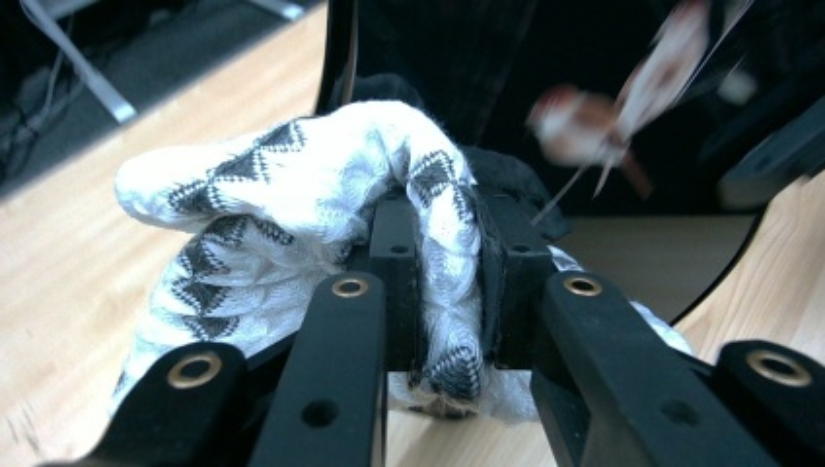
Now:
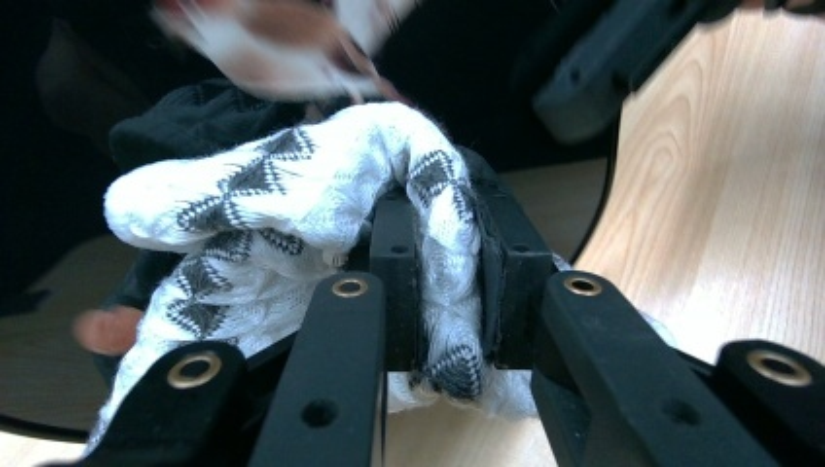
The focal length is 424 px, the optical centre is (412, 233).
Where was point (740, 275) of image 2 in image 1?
out of view
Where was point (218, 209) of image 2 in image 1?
moved
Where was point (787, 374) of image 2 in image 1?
on the gripper
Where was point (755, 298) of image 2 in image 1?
out of view
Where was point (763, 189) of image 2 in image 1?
out of view
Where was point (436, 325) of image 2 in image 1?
moved
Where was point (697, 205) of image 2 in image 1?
[805, 263]
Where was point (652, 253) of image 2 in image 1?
[758, 300]
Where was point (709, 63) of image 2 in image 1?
out of view
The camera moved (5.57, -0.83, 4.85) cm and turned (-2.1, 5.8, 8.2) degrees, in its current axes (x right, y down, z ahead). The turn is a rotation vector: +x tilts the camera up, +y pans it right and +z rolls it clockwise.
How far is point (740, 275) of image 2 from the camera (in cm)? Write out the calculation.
Same point in image 1: out of view, so can't triangulate
Estimated depth: about 20.9 cm
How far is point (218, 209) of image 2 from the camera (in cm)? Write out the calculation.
Same point in image 1: it moved, so can't triangulate
Estimated depth: about 8.2 cm
